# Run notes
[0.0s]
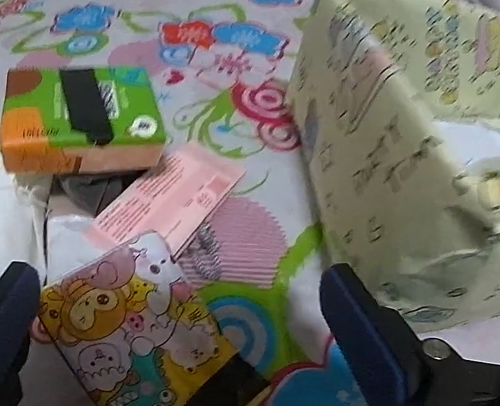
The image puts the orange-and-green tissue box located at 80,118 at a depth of 6 inches.
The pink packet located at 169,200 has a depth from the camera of 7 inches.
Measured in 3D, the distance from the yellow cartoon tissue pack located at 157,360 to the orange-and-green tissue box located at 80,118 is 4 inches.
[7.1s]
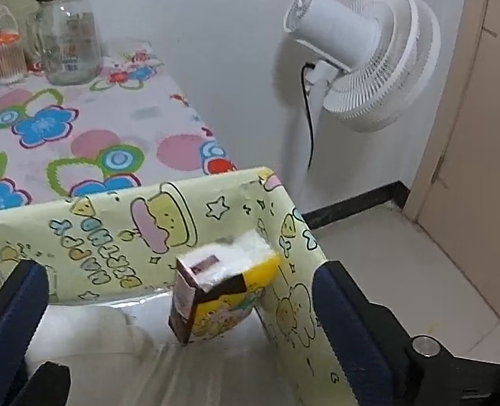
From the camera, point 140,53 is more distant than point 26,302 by 19 inches.
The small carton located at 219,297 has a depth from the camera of 7 inches.
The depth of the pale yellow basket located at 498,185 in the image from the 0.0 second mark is 3 inches.
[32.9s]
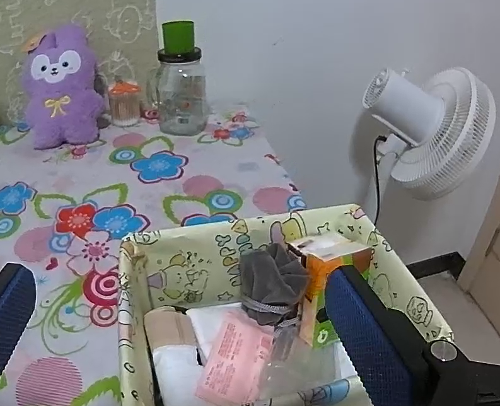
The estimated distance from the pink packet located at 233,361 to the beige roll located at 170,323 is 2 inches.
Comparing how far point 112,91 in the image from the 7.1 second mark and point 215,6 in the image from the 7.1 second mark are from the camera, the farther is point 215,6 in the image from the 7.1 second mark.
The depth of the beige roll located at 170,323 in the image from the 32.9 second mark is 10 inches.
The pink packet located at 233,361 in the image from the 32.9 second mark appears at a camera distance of 9 inches.
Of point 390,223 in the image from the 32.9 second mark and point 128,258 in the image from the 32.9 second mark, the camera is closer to point 128,258 in the image from the 32.9 second mark.
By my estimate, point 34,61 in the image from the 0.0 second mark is 11 inches from the camera.
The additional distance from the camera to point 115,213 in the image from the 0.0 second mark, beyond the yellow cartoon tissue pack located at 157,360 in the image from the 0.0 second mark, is 2 inches.
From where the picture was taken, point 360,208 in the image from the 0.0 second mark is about 6 inches away.
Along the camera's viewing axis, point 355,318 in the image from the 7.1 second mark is 4 inches out.
